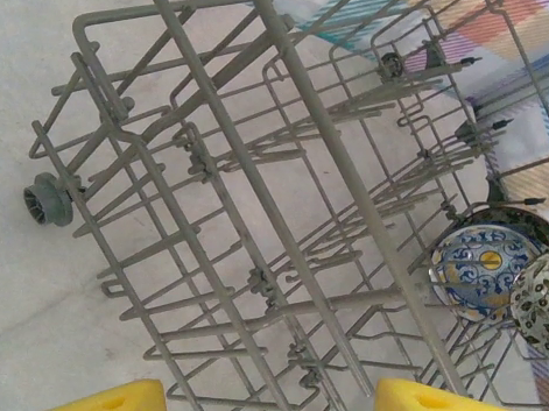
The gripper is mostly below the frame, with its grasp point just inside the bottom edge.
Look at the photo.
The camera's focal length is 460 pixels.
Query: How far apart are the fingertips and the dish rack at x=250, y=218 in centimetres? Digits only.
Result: 32.8
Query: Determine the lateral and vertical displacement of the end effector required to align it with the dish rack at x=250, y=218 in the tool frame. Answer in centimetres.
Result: 1.5 to the left / 10.0 down
